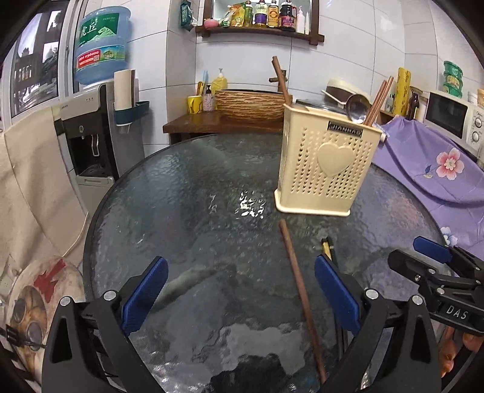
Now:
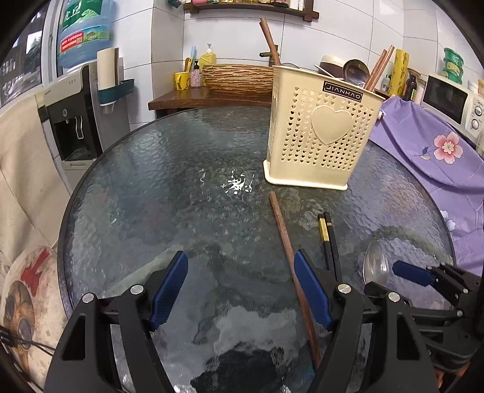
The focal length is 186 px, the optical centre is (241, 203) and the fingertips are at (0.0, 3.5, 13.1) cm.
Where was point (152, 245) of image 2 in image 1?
[176, 264]
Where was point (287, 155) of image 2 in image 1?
[296, 187]
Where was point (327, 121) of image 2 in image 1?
[331, 157]
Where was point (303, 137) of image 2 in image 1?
[310, 171]
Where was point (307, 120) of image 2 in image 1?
[314, 156]
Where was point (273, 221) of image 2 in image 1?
[283, 245]
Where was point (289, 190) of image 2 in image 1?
[297, 217]
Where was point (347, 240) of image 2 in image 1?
[348, 261]
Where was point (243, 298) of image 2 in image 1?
[256, 312]
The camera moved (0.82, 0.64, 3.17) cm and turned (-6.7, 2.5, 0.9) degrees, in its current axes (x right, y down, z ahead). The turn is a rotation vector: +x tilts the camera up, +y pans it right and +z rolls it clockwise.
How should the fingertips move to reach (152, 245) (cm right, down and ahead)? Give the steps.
Match in image 1: (176, 264)
Lens distortion: too large to triangulate
Estimated depth ≈ 17.3 cm
Right of the camera ≈ -9.2 cm
Down from the camera ≈ 4.4 cm
Offset = (right, down, depth) − fingertips = (-9.2, 4.4, 17.3) − (0.0, 3.5, 13.1) = (-9.2, 0.9, 4.2) cm
Between the fingers? no
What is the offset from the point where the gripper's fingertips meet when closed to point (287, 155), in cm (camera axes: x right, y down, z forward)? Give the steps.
Match in image 1: (296, 187)
Lens distortion: small
Corrected for the turn = (296, 187) rotated by (6.7, -2.5, -0.9) degrees = (288, 164)
Parallax in y = 164 − 155 = 9 px, too small to triangulate
Estimated depth ≈ 22.7 cm
Right of the camera ≈ 5.9 cm
Down from the camera ≈ -6.1 cm
Offset = (right, down, depth) − fingertips = (5.9, -6.1, 22.7) − (0.0, 3.5, 13.1) = (5.9, -9.6, 9.6) cm
Between the fingers? no
